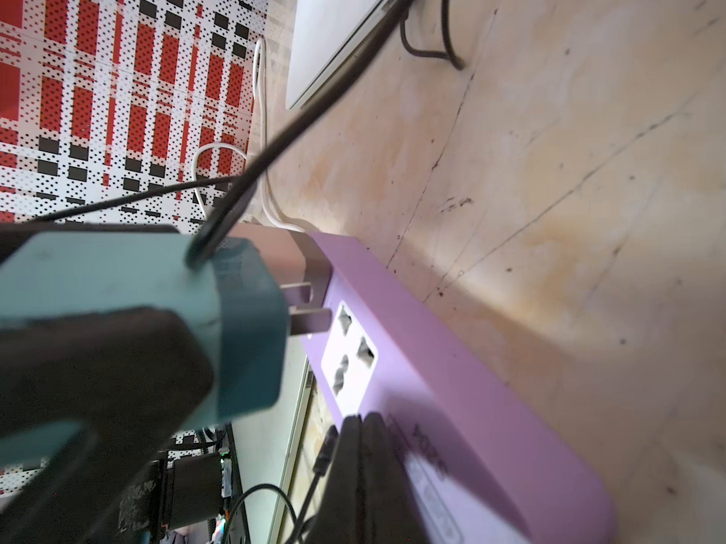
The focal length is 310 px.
How far into the scene is the purple power strip at pixel [466, 400], counting from the camera? [m]
Depth: 0.080 m.
Camera distance of the surface at [511, 362]? [m]
Close to 0.085 m.
Quick one: depth of the surface at [134, 123]? [m]
It's roughly 0.500 m from the lens.
depth of the surface at [330, 38]
[m]
Approximately 0.204 m.
Would the surface at [424, 338] be farther from the viewpoint than the surface at [49, 95]? Yes or no?
no
Where along the depth axis is the surface at [149, 33], counting from the camera? [m]
The surface at [149, 33] sits about 0.484 m away.
Q: distance between the surface at [545, 138] and the purple power strip at pixel [466, 400]? [m]
About 0.068 m, straight-line.
Please estimate how far the surface at [149, 33] lies from the surface at [330, 38]. [m]
About 0.476 m, straight-line.
